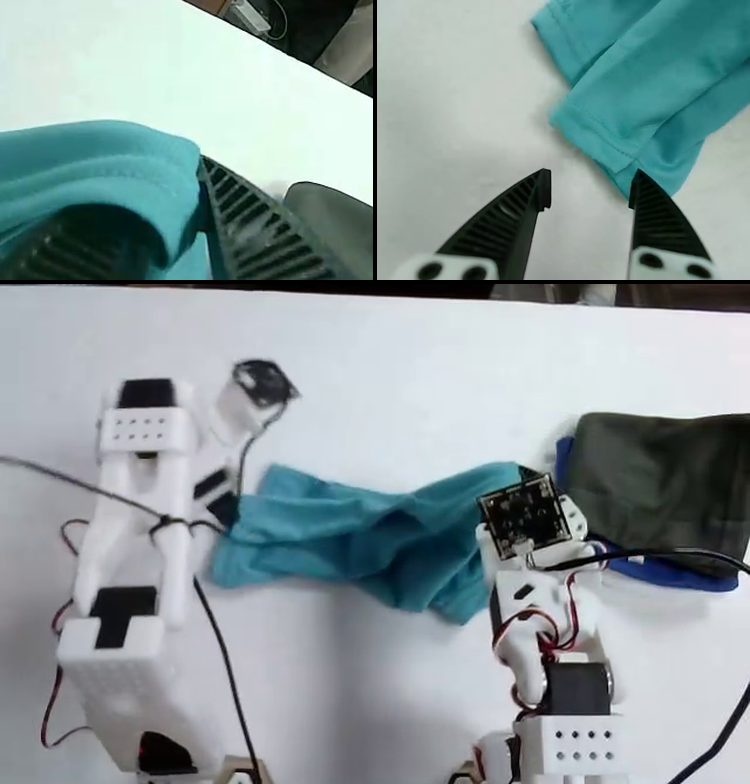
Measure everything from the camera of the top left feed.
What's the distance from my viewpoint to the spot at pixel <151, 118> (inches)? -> The camera is separated from the spot at pixel <151, 118> by 13.8 inches.
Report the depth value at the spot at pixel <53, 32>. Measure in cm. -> From where the picture was taken, the spot at pixel <53, 32> is about 36.3 centimetres away.
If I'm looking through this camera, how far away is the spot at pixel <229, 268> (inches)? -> From the viewpoint of this photo, the spot at pixel <229, 268> is 3.6 inches away.
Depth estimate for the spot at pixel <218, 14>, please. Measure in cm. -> Measured from the camera, the spot at pixel <218, 14> is 123.2 centimetres away.
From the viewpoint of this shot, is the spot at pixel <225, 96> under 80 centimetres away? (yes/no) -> yes
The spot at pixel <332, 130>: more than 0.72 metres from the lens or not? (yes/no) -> no
